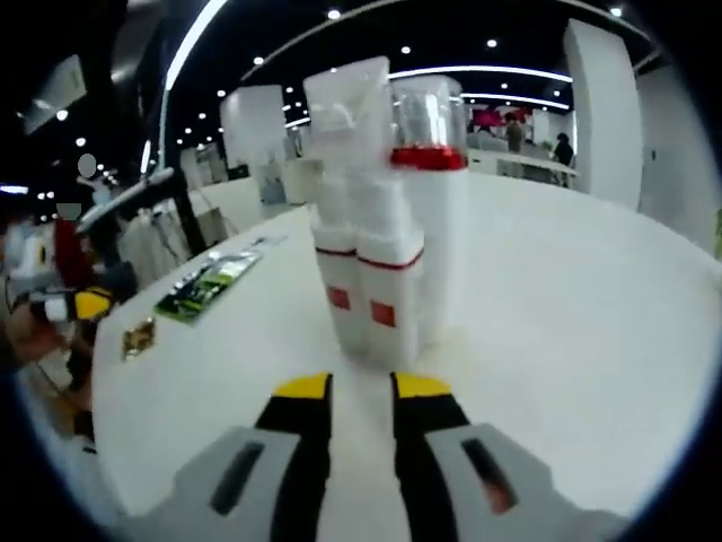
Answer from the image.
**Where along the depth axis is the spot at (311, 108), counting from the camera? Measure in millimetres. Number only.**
124

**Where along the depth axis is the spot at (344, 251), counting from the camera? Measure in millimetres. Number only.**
121

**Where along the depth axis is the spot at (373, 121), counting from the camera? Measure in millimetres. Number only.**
111

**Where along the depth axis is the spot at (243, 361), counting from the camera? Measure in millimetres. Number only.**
166

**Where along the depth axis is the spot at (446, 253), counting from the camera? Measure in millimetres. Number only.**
122

